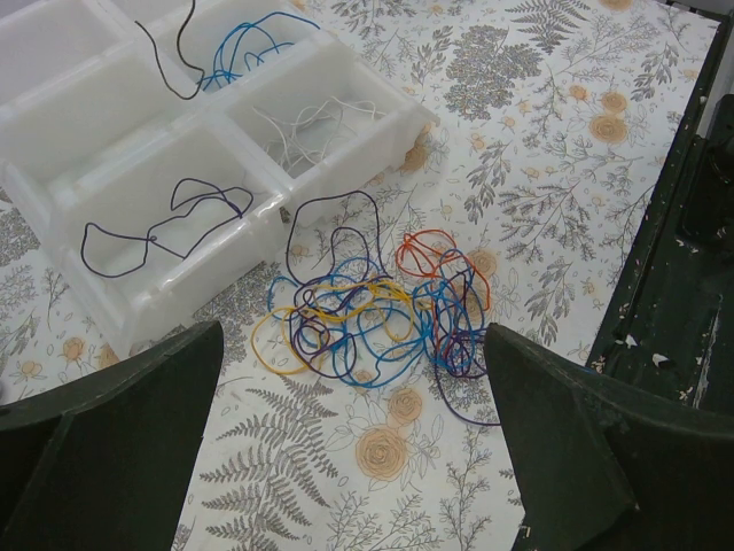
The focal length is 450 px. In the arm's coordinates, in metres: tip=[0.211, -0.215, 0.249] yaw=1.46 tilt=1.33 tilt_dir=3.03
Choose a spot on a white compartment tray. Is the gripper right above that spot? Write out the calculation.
White compartment tray: pixel (100, 144)
Where the gripper would land: (358, 430)
Offset right in the image ≈ -0.270 m
Offset up in the image ≈ 0.281 m
Image right, in the arm's axes = (cos(yaw), sin(yaw)) = (cos(1.46), sin(1.46)) = (0.111, 0.994)
Image up, in the arm's axes = (-sin(yaw), cos(yaw)) = (-0.994, 0.111)
Move = offset right × image right + offset up × image up = -0.270 × (0.111, 0.994) + 0.281 × (-0.994, 0.111) = (-0.309, -0.237) m
Goal = tip + move = (0.211, -0.215) + (-0.309, -0.237) = (-0.098, -0.452) m
Distance to move = √((-0.309)² + (-0.237)²) = 0.389 m
Lined up (within 0.02 m)? 0.389 ≥ 0.02, so no
